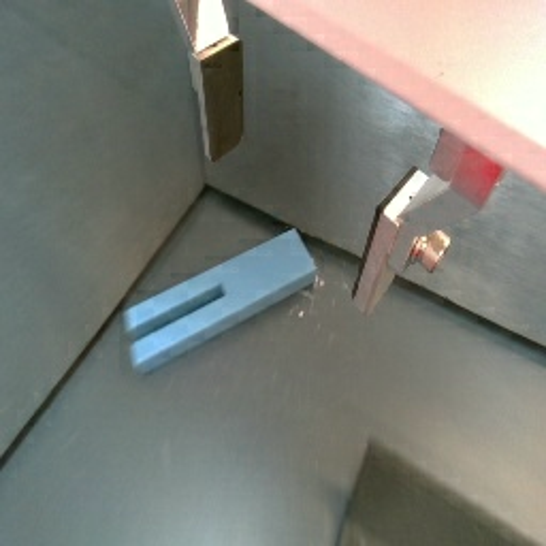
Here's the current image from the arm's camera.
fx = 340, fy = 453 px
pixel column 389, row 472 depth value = 0.184 m
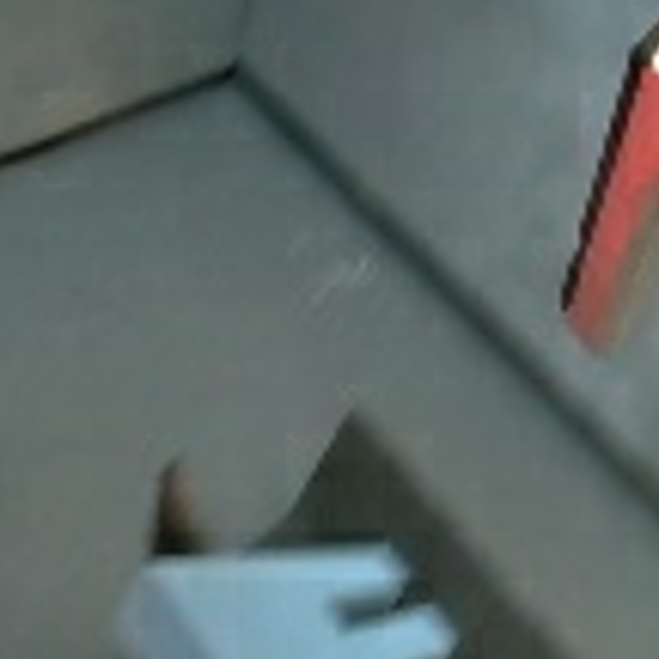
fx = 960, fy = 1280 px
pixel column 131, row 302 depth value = 0.439 m
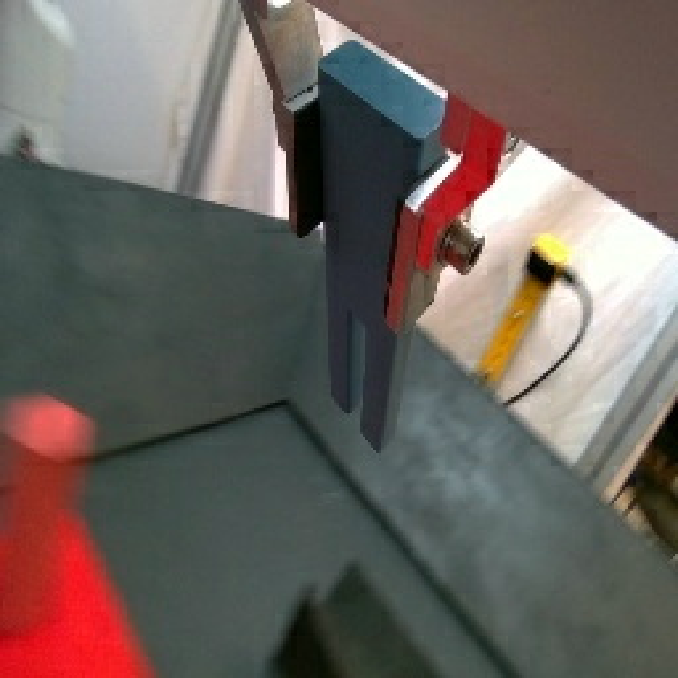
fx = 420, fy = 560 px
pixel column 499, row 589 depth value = 0.484 m
